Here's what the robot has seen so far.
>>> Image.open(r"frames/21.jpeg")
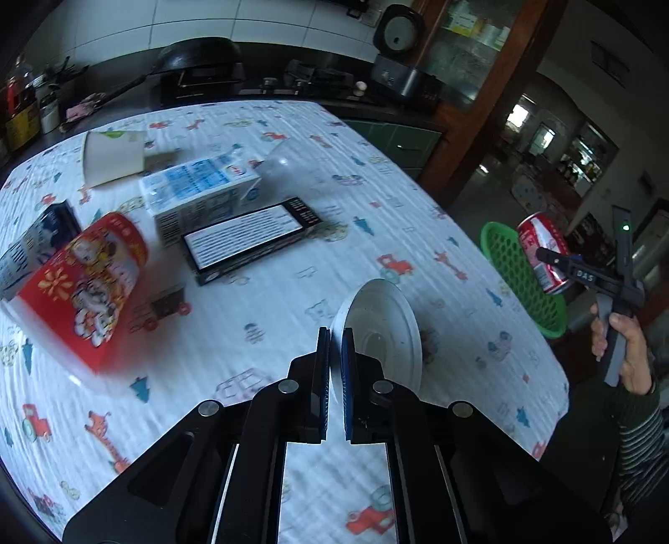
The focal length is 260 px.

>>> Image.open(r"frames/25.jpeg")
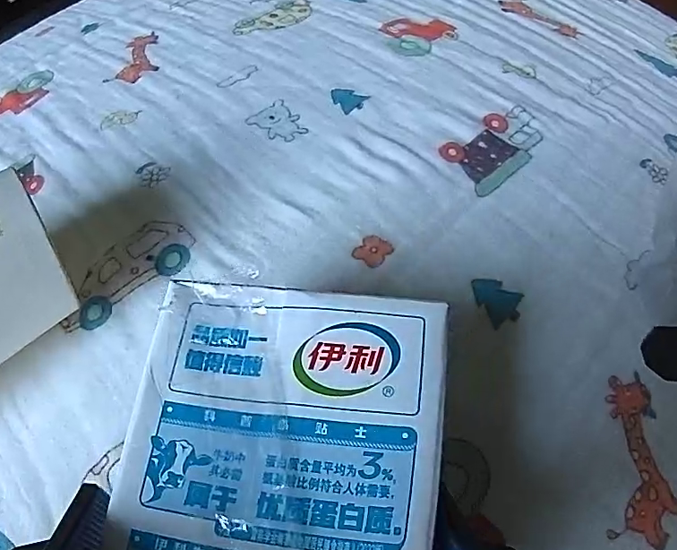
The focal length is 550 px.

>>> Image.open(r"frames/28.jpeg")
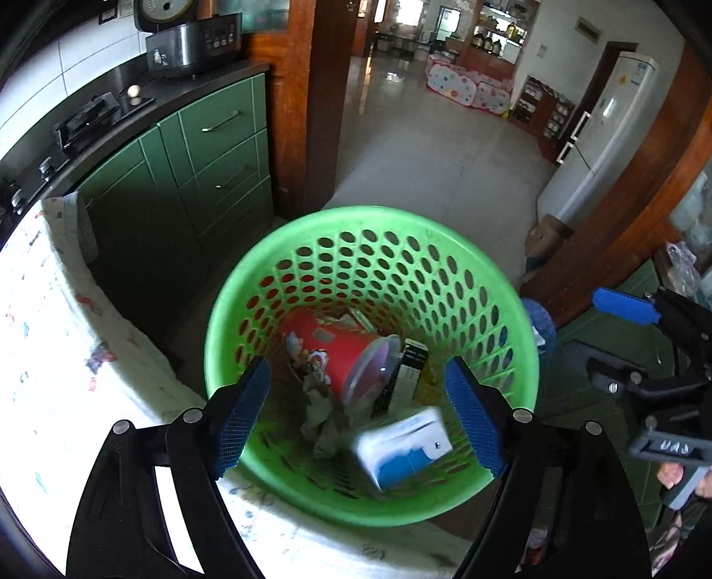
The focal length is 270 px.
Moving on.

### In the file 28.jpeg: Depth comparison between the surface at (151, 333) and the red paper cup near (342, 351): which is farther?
It would be the surface at (151, 333).

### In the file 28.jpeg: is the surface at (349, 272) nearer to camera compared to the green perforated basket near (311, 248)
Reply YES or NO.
NO

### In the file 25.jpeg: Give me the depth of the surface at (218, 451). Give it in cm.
Approximately 10.1 cm.

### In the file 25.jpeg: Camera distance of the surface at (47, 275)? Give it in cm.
I'd estimate 14.0 cm.

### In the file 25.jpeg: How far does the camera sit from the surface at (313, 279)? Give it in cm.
Looks like 17.5 cm.

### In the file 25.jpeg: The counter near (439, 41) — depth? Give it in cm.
The depth is 26.0 cm.

